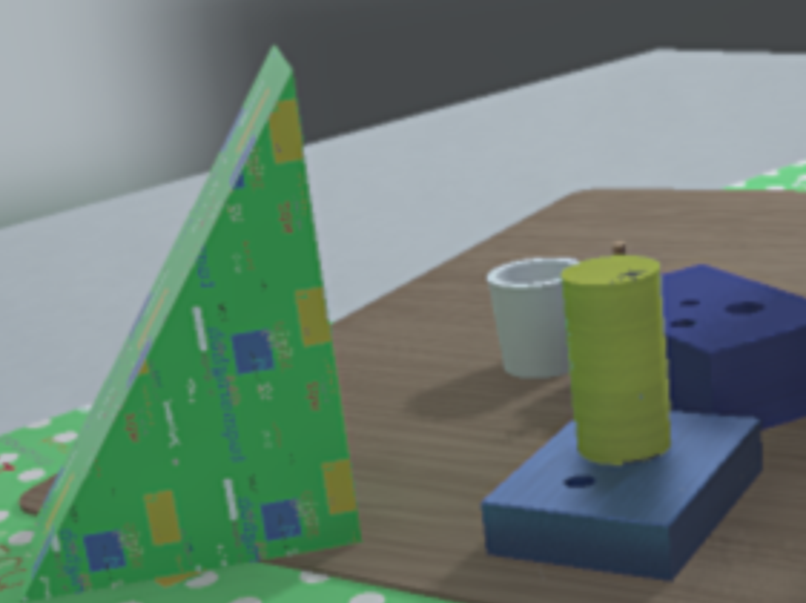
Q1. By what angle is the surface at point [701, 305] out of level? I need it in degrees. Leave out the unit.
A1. 2

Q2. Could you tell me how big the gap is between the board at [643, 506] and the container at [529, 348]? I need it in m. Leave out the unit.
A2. 0.074

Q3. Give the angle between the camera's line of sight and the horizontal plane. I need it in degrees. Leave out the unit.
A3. 17

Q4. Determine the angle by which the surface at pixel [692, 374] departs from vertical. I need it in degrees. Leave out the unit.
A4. 0

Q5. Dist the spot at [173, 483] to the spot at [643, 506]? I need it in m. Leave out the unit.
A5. 0.131

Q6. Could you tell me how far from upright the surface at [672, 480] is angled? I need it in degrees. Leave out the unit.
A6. 90

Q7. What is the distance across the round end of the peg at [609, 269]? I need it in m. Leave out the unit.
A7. 0.027

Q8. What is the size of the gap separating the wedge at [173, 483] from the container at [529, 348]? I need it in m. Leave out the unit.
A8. 0.089

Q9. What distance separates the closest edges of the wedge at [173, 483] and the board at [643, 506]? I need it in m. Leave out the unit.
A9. 0.039

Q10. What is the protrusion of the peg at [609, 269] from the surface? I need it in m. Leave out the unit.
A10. 0.053

